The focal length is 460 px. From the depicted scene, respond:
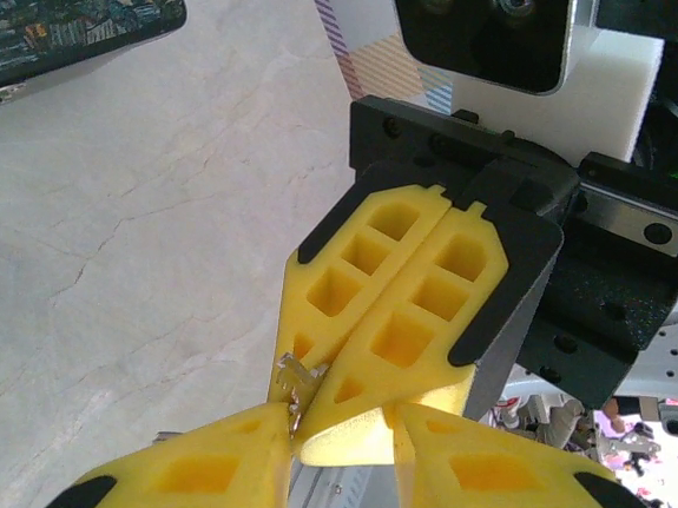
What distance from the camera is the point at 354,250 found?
11.3 cm

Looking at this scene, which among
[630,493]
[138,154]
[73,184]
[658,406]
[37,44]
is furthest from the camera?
[658,406]

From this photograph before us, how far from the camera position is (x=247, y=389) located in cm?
38.0

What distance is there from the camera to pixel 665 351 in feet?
1.295

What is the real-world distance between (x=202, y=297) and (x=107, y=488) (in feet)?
0.987

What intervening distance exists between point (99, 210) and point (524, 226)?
0.876ft

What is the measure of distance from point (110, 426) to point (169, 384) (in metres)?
0.047

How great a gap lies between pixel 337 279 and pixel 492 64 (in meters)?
0.060

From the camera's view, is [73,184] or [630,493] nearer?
[630,493]

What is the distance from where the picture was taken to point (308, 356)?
0.321 feet

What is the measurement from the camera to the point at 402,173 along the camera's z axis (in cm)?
12.1

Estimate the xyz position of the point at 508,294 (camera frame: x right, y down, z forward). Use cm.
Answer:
(3.5, 0.8, 9.6)

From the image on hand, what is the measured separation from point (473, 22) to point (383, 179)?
4.1 centimetres

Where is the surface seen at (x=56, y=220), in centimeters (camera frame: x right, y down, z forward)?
(-16.3, -1.9, 26.4)

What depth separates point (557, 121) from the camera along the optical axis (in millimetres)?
124

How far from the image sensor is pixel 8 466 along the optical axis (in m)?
0.229

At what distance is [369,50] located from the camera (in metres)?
0.655

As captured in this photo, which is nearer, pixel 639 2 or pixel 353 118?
pixel 639 2

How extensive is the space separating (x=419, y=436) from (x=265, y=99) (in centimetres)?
43.0

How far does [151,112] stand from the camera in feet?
1.092

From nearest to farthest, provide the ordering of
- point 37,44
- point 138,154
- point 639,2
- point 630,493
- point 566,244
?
point 630,493 → point 639,2 → point 566,244 → point 37,44 → point 138,154

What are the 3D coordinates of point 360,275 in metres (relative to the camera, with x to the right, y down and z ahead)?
(0.005, 0.005, 0.106)
